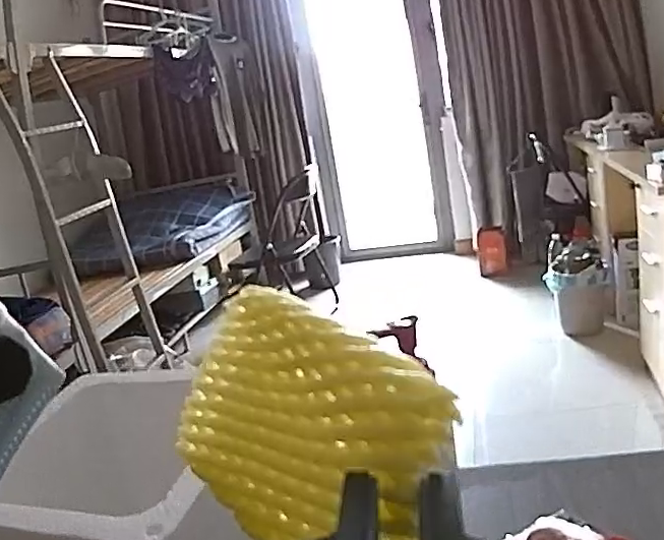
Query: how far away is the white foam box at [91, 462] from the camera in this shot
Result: The camera is separated from the white foam box at [91, 462] by 0.412m.
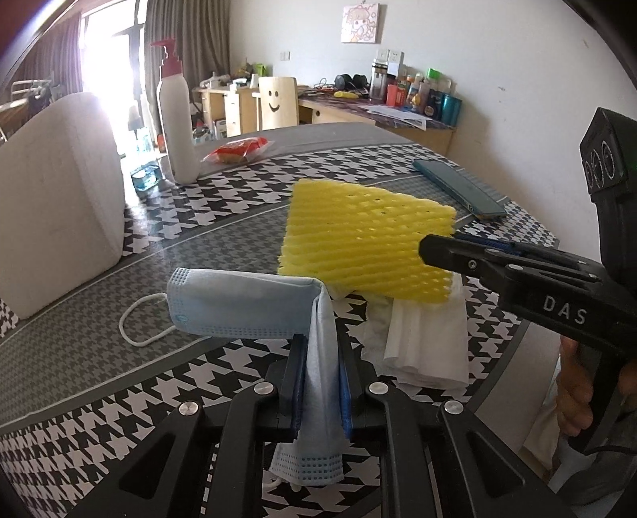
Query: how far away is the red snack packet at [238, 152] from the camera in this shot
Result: The camera is separated from the red snack packet at [238, 152] by 0.308m.
